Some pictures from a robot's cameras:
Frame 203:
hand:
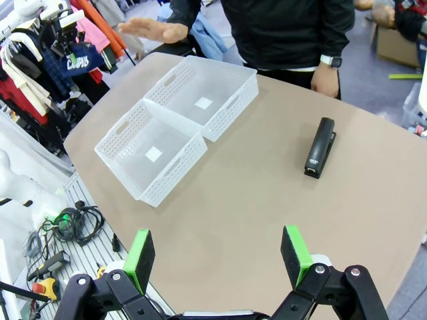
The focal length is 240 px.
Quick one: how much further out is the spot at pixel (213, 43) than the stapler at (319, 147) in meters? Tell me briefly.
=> 1.607 m more distance.
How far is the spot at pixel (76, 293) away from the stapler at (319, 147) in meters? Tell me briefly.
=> Looks like 0.448 m.
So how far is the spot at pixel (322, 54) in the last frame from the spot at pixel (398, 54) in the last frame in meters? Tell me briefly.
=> Around 1.694 m, point to point.
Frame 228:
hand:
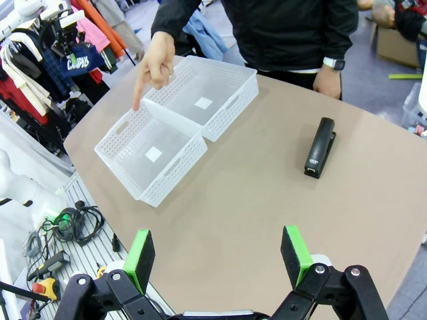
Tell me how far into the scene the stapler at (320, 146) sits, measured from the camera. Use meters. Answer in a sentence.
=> It's about 0.435 m away.
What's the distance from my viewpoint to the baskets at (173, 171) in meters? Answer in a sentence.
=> The depth is 0.536 m.
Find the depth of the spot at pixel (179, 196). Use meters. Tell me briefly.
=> Roughly 0.554 m.
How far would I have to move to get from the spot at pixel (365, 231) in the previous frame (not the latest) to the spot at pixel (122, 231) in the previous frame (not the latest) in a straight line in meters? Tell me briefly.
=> Around 0.540 m, point to point.
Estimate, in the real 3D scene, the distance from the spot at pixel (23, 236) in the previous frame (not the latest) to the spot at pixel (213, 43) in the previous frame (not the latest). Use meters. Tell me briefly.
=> About 2.534 m.
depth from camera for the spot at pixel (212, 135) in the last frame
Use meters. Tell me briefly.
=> Estimated at 0.581 m.
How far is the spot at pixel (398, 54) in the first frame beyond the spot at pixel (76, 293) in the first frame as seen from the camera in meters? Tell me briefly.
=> Roughly 1.394 m.
